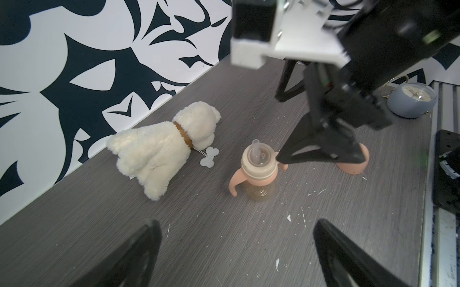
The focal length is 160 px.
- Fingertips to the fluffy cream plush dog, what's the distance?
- 28 centimeters
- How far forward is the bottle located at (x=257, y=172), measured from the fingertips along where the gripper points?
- 14 centimeters
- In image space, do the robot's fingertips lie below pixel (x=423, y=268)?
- no
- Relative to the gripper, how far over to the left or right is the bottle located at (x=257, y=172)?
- 4 centimeters right
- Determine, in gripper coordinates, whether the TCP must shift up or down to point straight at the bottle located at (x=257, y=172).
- down
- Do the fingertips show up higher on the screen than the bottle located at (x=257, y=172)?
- no
